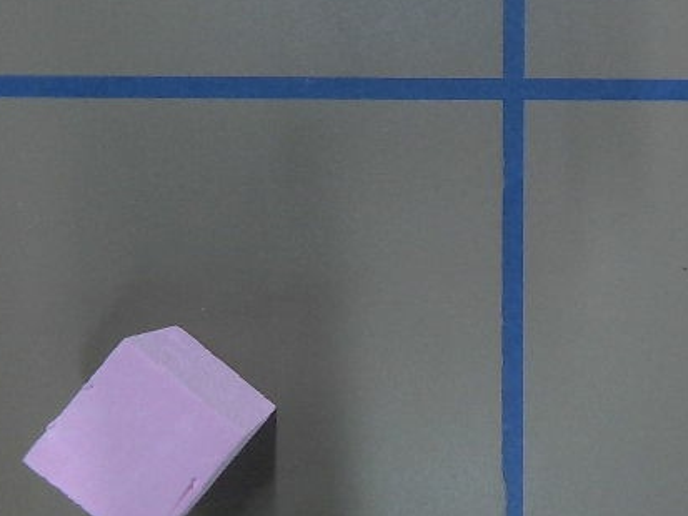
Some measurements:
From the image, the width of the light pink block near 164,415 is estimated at 0.08 meters.
